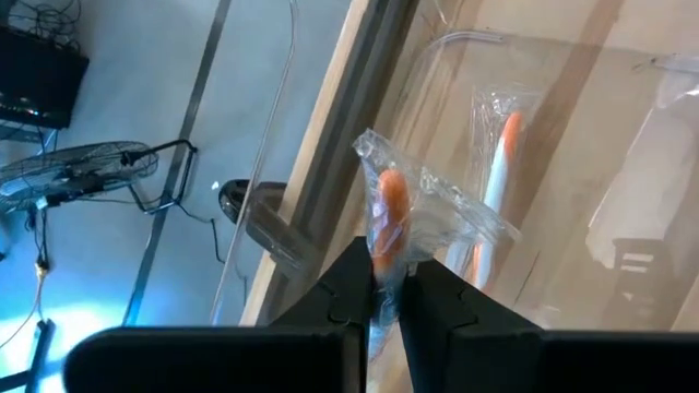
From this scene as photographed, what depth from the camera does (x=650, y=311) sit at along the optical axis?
0.478 feet

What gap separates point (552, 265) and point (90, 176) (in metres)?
1.69

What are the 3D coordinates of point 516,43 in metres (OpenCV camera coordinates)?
(0.083, -0.079, 0.178)

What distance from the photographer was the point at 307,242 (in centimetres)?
21.4

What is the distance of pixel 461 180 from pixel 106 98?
8.258 ft

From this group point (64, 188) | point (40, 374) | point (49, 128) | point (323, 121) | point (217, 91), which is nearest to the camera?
point (323, 121)

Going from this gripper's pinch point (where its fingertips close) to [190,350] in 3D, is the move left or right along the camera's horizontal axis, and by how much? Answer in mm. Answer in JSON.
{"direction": "left", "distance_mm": 26}

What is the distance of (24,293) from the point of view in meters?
2.33

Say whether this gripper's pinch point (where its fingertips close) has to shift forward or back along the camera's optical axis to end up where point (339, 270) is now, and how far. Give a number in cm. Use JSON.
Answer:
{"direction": "back", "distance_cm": 2.7}

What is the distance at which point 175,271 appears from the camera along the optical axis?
1675 mm

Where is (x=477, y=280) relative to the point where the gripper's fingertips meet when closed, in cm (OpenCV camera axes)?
(5.2, 2.1, 6.5)

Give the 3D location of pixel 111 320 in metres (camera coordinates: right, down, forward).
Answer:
(-1.289, 0.651, 1.878)

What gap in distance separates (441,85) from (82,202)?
2.55 metres

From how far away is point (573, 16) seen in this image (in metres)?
0.17

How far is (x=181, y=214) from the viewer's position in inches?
66.07

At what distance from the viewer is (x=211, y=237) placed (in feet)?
5.17

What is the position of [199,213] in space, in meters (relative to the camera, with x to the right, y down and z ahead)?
(-0.706, 0.065, 1.631)

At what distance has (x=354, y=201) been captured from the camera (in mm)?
212

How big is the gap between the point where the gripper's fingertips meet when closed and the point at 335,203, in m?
0.11

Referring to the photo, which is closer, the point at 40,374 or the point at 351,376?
the point at 351,376

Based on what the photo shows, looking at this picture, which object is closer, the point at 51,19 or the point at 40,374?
the point at 40,374

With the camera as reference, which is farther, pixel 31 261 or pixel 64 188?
pixel 31 261

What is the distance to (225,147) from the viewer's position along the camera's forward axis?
62.47 inches

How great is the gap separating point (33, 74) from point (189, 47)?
1.15 metres

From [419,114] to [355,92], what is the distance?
0.134 ft

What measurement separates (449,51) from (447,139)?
4.9 cm

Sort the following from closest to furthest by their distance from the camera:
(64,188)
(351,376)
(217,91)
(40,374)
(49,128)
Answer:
1. (351,376)
2. (64,188)
3. (217,91)
4. (40,374)
5. (49,128)
